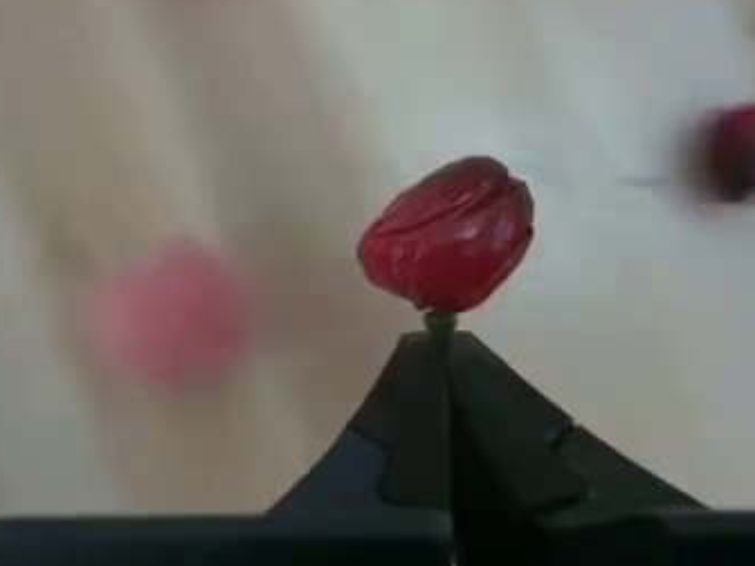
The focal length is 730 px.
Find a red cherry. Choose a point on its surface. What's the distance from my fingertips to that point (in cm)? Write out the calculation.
Where the fingertips would meet: pixel (438, 361), depth ≈ 10.9 cm
Red cherry: pixel (747, 138), depth ≈ 15.2 cm
Forward = object depth - fingertip depth = 15.2 - 10.9 = 4.3 cm
Right of the fingertips ≈ 6.9 cm
Down from the fingertips ≈ -3.9 cm
Distance = sqrt(forward^2 + right^2 + down^2) = sqrt(4.3^2 + 6.9^2 + (-3.9)^2) = 9.0 cm
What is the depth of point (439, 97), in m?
0.17
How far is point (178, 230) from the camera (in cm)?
17.2
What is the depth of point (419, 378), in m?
0.09
